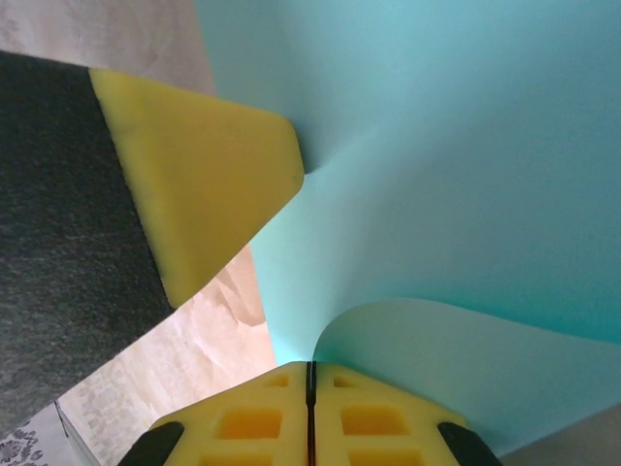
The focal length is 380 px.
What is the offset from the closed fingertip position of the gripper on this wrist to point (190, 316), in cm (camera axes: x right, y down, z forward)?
(-4.8, -0.4, 5.6)

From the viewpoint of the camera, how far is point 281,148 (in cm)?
7.5

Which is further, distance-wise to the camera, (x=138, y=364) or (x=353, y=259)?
(x=138, y=364)

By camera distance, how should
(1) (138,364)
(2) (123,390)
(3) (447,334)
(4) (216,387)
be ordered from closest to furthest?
(3) (447,334) → (4) (216,387) → (1) (138,364) → (2) (123,390)

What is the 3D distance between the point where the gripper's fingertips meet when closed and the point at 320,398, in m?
0.022

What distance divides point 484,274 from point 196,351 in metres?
0.125

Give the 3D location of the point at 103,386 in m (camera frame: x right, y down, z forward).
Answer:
(-0.165, 0.119, 0.300)

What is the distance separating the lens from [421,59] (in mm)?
61

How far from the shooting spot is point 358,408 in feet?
0.231

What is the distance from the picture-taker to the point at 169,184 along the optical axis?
0.055 meters

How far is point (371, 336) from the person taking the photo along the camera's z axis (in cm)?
8.3

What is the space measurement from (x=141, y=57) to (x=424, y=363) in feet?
0.397

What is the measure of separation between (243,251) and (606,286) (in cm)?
8.5

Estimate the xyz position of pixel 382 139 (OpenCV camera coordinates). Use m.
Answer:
(0.013, -0.018, 0.070)

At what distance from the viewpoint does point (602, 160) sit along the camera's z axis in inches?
1.93

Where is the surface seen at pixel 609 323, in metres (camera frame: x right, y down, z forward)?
(0.042, 0.012, 0.053)

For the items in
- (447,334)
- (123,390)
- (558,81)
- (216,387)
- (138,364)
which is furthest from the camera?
(123,390)

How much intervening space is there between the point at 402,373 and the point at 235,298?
0.062 metres

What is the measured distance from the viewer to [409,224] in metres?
0.071

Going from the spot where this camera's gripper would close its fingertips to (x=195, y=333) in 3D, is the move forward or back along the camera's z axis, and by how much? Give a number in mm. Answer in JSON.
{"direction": "forward", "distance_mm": 58}

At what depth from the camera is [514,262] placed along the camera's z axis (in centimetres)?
6.0

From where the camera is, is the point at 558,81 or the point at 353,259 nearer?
the point at 558,81

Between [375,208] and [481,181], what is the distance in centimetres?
2.1

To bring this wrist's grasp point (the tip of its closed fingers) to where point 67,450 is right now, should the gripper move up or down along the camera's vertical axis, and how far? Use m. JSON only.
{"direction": "down", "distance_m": 0.297}

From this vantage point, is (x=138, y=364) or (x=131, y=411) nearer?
(x=138, y=364)

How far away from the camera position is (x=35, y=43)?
0.185m

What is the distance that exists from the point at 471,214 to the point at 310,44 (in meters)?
0.045
